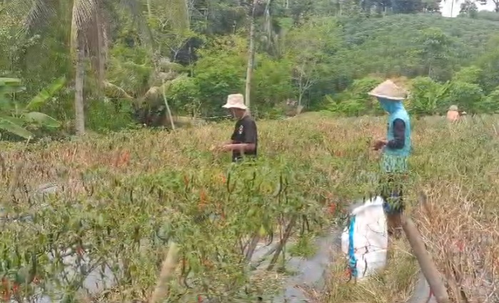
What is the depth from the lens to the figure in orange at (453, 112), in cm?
1348.4
